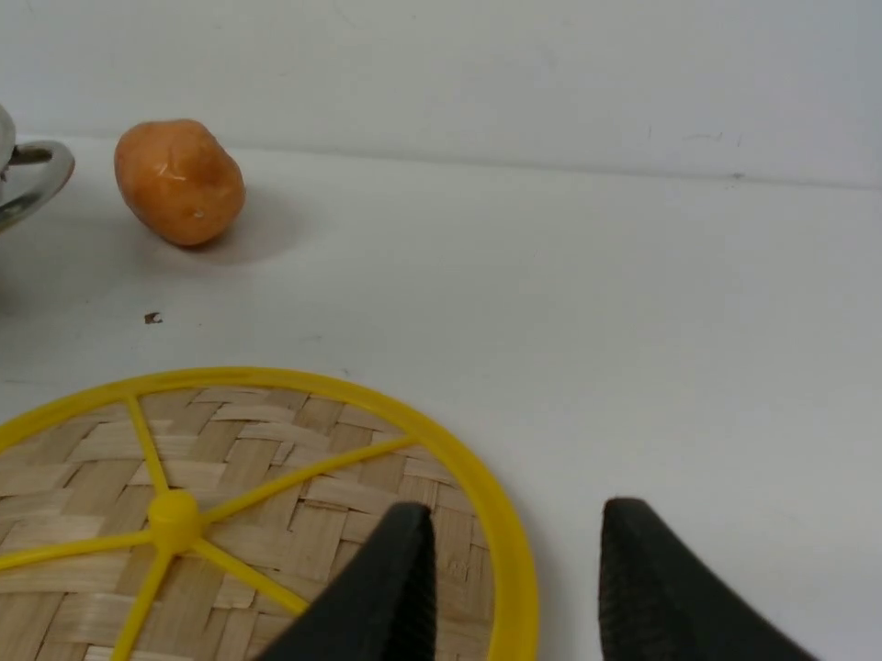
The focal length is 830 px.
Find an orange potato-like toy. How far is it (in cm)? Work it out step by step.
Location: (178, 183)
Endpoints: (132, 127), (224, 234)
Apparent size = √((224 - 132)² + (234 - 127)²) = 141 px
True size ≈ 7.0 cm
Depth = focal length · true size / apparent size = 830 · 7.0 / 141 = 41.2 cm
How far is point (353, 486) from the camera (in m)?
0.286
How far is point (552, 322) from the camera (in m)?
0.417
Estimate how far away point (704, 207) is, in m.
0.528
